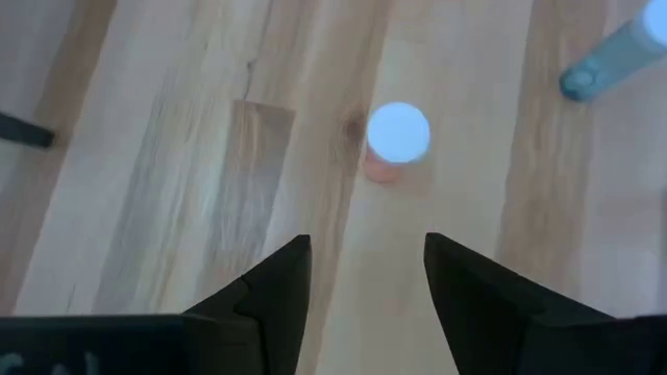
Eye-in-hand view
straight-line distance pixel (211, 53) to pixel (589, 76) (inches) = 8.8
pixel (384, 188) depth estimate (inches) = 7.9
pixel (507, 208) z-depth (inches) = 7.9
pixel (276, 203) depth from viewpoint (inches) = 7.9
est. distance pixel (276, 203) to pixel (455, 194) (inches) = 4.2
